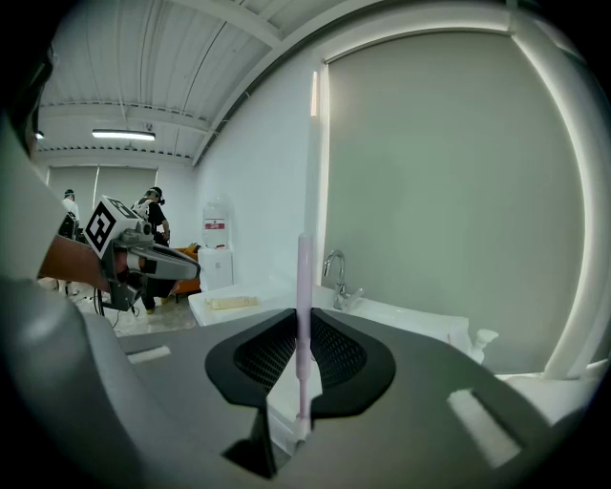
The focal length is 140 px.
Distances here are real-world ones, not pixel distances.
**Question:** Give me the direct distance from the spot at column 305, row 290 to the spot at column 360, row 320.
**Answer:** The distance from the spot at column 305, row 290 to the spot at column 360, row 320 is 5 cm.

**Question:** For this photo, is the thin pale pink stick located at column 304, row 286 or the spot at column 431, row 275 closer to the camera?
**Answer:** Of the thin pale pink stick located at column 304, row 286 and the spot at column 431, row 275, the camera is closer to the thin pale pink stick located at column 304, row 286.

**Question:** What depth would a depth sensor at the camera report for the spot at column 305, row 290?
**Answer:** The z-distance from the camera to the spot at column 305, row 290 is 11 cm.

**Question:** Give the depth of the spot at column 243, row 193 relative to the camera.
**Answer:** The distance from the camera to the spot at column 243, row 193 is 119 cm.

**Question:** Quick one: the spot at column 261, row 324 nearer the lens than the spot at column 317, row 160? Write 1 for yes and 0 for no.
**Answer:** 1

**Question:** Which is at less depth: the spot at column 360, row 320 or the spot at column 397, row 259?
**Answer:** Depth-wise, of the spot at column 360, row 320 and the spot at column 397, row 259, the nearer is the spot at column 360, row 320.

